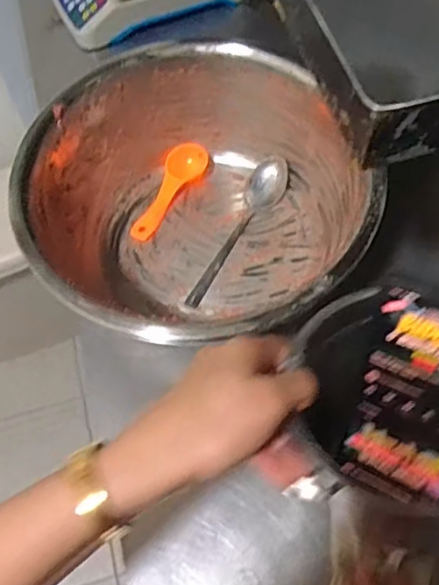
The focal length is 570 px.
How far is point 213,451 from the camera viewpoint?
0.878 ft

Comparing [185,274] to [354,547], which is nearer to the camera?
[354,547]

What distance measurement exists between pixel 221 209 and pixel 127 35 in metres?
0.27

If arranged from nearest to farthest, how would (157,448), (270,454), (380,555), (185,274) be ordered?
(157,448), (270,454), (380,555), (185,274)

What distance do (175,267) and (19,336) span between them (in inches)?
41.21

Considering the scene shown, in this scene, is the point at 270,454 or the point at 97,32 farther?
the point at 97,32

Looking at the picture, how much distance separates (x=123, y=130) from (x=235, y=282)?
182 millimetres

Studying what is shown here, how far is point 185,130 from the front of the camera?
56.9 centimetres

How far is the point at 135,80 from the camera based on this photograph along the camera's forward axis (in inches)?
20.43

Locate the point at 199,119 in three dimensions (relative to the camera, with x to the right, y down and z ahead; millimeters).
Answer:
(-20, -172, 560)

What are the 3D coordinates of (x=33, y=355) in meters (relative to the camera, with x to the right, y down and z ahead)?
(-0.478, 0.160, 1.476)

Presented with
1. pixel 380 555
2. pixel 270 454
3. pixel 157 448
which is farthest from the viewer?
pixel 380 555

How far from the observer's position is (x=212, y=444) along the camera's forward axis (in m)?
0.27

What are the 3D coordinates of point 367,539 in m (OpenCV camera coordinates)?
(0.107, 0.179, 0.410)

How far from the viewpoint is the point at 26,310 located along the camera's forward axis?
1.45 metres

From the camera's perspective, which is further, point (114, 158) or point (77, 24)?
point (77, 24)

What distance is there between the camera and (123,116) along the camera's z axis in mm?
536

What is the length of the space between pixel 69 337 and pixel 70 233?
100.5 cm

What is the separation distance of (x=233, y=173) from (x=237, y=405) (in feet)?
1.18

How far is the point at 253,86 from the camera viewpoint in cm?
53.9

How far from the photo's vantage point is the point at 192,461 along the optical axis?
266 mm

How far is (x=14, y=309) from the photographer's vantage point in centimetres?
144.0

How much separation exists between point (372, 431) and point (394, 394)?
3.3 centimetres
